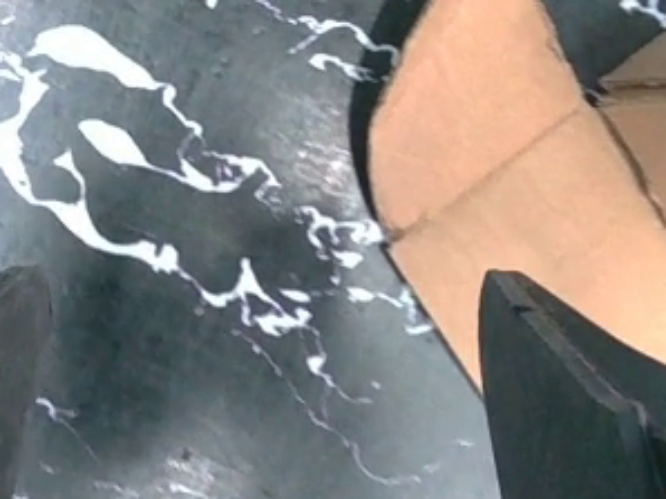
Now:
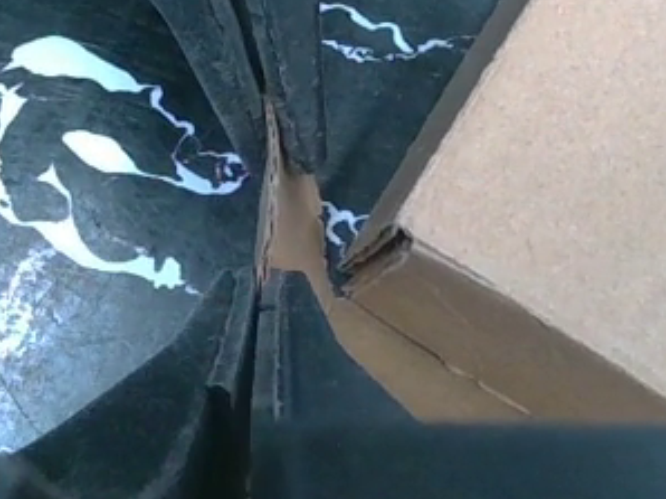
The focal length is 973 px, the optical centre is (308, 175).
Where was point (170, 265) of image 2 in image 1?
[169, 251]
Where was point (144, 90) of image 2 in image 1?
[158, 88]
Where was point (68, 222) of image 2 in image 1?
[79, 205]
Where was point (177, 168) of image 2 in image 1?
[182, 165]
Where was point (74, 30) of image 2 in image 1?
[97, 21]
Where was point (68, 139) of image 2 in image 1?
[84, 128]
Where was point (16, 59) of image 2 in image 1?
[40, 45]
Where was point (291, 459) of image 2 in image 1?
on the gripper
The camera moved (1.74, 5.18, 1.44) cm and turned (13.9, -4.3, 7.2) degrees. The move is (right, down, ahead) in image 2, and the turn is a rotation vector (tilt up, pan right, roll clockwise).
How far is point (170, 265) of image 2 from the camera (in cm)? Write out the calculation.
Same point in image 1: (169, 251)
Lens distortion: small
Corrected for the turn = (169, 251) rotated by (-13.9, 4.3, -7.2) degrees = (264, 509)
Shift in y = 509 - 265 = 244 px
Pixels from centre = 509 - 175 = 334 px
Depth = (focal length × move down - pixels from centre × move ahead) / shift = (973 × 5.18 - 334 × 1.44) / 244 = (5040.14 - 480.96) / 244 = 4559.18 / 244 = 18.7 cm
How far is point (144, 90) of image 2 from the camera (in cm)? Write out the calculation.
Same point in image 1: (158, 88)
Lens distortion: small
Corrected for the turn = (158, 88) rotated by (-13.9, 4.3, -7.2) degrees = (236, 340)
Shift in y = 340 - 90 = 250 px
Pixels from centre = 340 - 175 = 165 px
Depth = (focal length × move down - pixels from centre × move ahead) / shift = (973 × 5.18 - 165 × 1.44) / 250 = (5040.14 - 237.6) / 250 = 4802.54 / 250 = 19.2 cm
